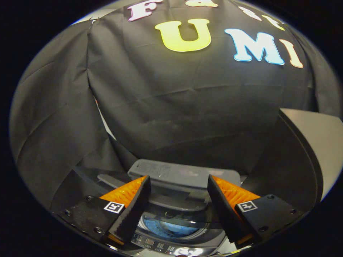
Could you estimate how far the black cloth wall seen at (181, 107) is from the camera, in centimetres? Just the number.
49.9
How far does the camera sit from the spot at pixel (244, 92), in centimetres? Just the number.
40.0
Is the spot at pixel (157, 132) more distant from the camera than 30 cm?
yes
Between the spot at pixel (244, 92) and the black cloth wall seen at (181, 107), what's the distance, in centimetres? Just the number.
28.7
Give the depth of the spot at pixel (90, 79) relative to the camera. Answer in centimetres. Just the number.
48.8
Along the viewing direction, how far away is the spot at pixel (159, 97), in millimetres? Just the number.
493
